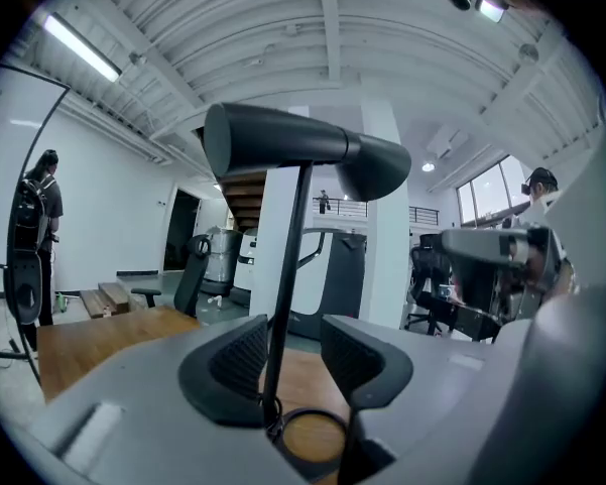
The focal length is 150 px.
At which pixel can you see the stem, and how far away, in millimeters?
(288,270), 121 millimeters

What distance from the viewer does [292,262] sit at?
12.3 centimetres

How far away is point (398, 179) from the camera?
0.644 ft

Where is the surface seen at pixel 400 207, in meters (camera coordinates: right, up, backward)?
(0.621, 0.224, -0.866)

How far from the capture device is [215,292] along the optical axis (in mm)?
2055

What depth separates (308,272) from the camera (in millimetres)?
1387

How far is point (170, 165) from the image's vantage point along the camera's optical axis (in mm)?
2568

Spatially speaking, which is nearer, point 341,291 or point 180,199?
point 341,291

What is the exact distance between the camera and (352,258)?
4.306 ft

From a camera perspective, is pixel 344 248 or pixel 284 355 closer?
pixel 284 355

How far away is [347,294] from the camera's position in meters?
1.268

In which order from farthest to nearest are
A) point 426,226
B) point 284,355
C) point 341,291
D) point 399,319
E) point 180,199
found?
1. point 426,226
2. point 180,199
3. point 341,291
4. point 399,319
5. point 284,355

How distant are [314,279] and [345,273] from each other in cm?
28.5

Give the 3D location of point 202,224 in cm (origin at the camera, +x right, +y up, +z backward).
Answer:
(-267.6, 48.9, -357.4)

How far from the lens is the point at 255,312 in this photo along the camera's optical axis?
116.5 cm

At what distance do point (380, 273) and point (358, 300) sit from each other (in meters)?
0.517

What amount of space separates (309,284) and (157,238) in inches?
135.62

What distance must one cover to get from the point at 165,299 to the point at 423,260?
339.0 centimetres
